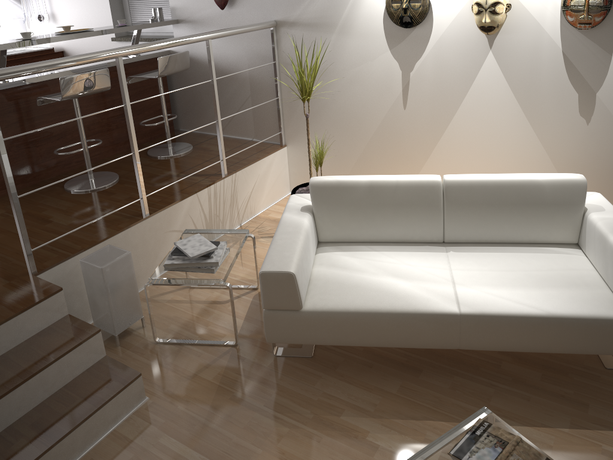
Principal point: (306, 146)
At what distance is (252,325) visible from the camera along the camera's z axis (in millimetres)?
2910

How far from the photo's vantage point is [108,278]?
2708mm

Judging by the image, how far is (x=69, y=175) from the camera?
162 inches

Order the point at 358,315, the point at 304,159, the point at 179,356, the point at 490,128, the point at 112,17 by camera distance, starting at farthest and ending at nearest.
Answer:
the point at 112,17, the point at 304,159, the point at 490,128, the point at 179,356, the point at 358,315

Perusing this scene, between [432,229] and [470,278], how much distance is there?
1.28 ft

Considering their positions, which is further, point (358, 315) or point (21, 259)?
point (21, 259)

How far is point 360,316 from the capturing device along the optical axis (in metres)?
2.36

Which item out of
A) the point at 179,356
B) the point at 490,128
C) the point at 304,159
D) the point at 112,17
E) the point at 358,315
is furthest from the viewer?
the point at 112,17

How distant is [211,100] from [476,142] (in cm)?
243

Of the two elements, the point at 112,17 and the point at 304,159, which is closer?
the point at 304,159

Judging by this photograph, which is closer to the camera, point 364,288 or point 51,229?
point 364,288

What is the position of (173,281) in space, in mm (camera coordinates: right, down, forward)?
(-680, 693, 2677)

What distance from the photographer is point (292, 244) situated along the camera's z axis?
8.41 ft

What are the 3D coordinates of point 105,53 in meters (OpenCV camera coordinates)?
(-1.12, -0.52, 2.91)

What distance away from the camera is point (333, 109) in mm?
4149

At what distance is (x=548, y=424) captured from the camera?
216cm

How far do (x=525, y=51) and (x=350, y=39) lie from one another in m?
1.23

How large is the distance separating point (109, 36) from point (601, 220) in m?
4.67

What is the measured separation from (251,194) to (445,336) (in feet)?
7.16

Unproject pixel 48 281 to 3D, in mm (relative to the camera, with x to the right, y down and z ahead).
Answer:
(-1366, 714, 2772)

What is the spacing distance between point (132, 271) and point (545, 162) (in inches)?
103

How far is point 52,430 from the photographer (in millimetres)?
2114

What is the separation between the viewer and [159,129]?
4962 mm
